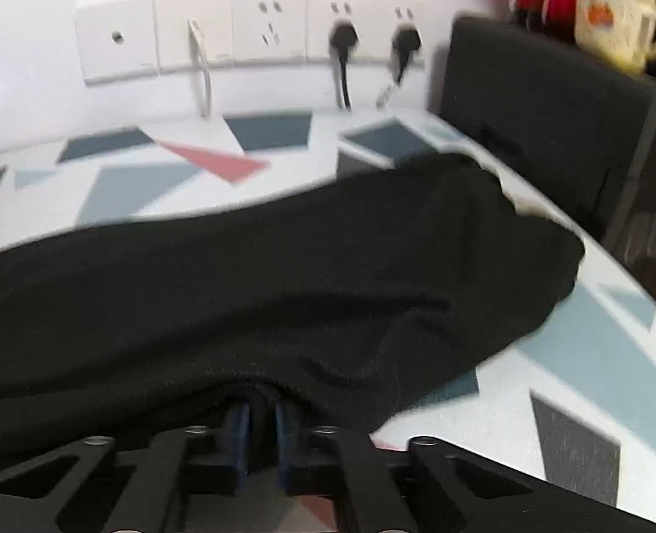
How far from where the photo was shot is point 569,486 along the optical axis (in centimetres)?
16.8

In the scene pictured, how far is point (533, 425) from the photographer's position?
0.195 m

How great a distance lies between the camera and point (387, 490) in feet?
0.229

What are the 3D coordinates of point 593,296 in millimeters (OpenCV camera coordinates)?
(188, 17, 281)

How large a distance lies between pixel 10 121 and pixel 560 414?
0.575 metres

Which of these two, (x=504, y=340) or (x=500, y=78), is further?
(x=500, y=78)

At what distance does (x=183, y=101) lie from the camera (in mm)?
482

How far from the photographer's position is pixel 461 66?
0.500m

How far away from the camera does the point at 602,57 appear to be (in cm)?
36.1

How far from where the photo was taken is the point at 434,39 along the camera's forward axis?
0.533m

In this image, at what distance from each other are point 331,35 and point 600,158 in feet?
1.067

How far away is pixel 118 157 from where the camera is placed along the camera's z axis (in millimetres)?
398

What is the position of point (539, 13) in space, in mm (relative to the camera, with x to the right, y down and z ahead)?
(255, -293, 431)

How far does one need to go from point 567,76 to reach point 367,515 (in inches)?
16.86

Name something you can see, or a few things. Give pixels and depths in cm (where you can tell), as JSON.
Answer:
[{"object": "big black box", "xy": [581, 132], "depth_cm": 36.0}, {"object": "cream mug", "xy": [614, 24]}, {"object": "white cable", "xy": [206, 85]}]

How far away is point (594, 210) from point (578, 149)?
57 mm

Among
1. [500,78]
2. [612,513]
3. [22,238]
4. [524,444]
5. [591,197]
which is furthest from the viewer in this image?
[500,78]

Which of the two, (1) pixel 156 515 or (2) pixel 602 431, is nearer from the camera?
(1) pixel 156 515
